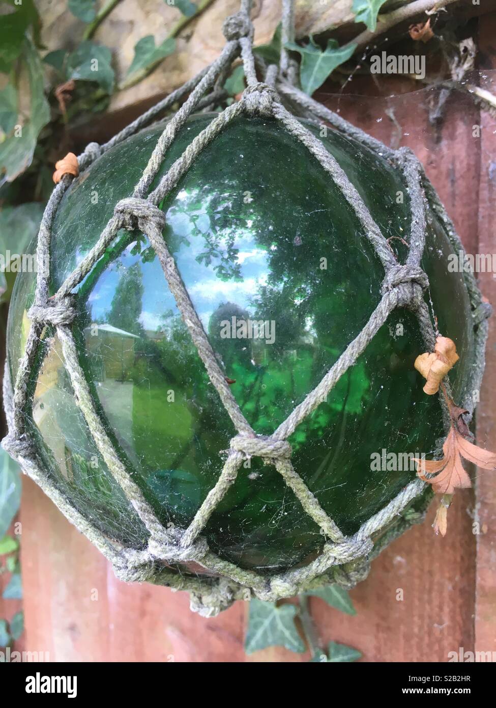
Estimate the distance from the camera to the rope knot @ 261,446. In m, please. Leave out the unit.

0.202

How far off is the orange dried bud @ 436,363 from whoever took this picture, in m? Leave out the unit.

0.213

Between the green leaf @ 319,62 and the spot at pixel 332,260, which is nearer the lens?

spot at pixel 332,260

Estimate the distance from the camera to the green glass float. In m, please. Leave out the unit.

0.206

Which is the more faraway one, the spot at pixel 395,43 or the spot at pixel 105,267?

spot at pixel 395,43

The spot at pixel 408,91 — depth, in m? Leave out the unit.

0.326

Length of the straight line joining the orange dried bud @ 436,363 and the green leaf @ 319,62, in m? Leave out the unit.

0.163

